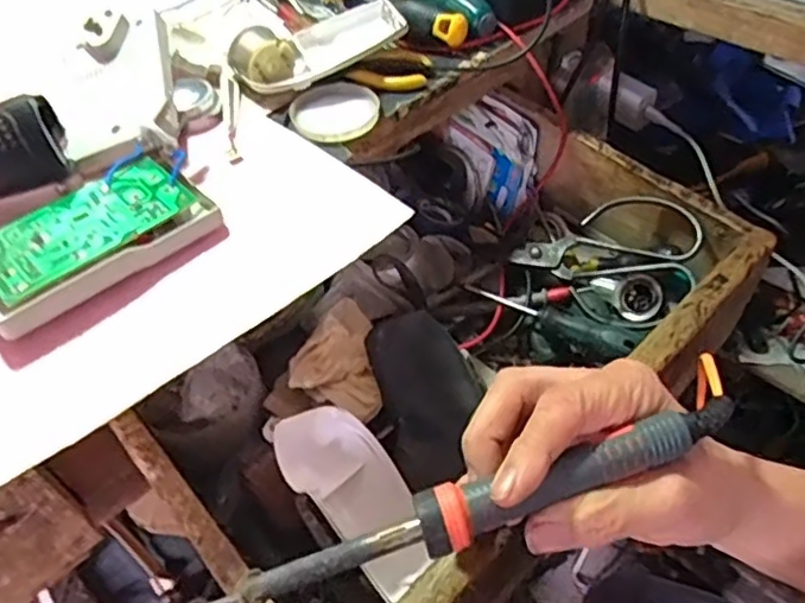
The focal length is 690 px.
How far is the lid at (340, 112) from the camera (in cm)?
44.9
